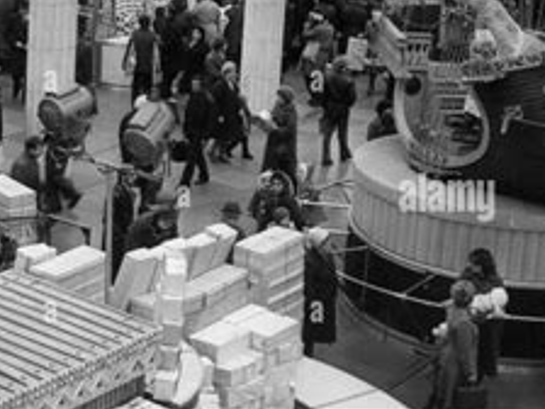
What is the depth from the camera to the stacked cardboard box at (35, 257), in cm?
850.0
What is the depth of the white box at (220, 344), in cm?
811.7
